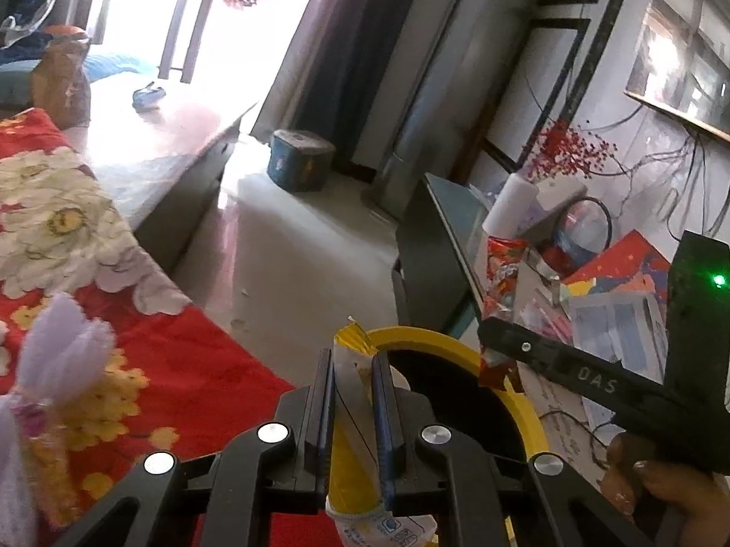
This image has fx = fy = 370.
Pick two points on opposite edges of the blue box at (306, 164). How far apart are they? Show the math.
Physical size: about 31.2 cm
Opposite edges: (269, 155), (328, 170)
Size in pixels = sqrt((328 - 269)^2 + (170 - 155)^2) = 61 px
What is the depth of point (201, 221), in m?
1.33
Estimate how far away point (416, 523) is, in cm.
11.0
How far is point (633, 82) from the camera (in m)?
0.72
